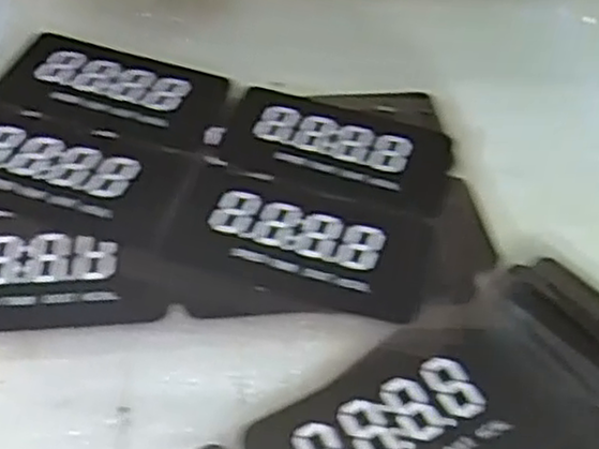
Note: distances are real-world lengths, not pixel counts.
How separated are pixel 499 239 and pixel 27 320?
202 mm

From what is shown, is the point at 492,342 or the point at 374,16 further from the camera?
the point at 374,16

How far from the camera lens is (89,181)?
1.160ft

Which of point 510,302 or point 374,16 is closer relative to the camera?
point 510,302

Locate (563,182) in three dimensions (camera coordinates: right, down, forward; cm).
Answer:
(12.5, -2.0, 37.6)

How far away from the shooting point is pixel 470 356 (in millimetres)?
304

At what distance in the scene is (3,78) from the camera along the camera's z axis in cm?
39.1

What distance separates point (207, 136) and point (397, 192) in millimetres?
94

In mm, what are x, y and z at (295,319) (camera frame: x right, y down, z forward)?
(-2, 38, 316)

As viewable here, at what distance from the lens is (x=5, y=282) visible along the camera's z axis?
1.037 feet

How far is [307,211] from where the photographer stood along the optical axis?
353mm

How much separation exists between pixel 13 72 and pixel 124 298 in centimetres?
15.0

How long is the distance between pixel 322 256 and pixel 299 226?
0.059 feet

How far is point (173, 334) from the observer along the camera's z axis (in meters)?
0.309

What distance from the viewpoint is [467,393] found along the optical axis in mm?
294

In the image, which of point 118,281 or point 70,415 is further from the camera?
point 118,281

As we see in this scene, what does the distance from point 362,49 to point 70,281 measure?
0.205 m

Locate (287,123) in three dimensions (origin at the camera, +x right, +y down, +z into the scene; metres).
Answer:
(-0.006, -0.049, 0.389)

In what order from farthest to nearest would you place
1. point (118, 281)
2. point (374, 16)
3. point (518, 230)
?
point (374, 16) > point (518, 230) > point (118, 281)

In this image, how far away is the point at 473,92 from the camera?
411 mm

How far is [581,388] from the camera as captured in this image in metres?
0.303

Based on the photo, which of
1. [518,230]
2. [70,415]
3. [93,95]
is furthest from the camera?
[93,95]

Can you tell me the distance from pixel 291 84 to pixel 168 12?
85 millimetres
